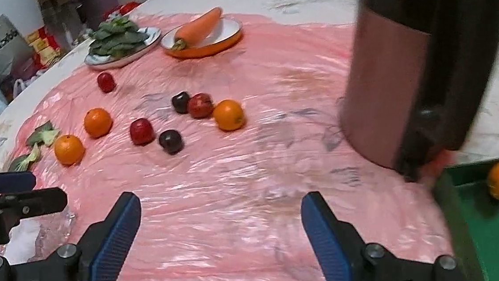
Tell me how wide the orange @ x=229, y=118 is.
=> 3.5 cm.
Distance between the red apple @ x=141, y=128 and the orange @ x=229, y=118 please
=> 11.0 cm.
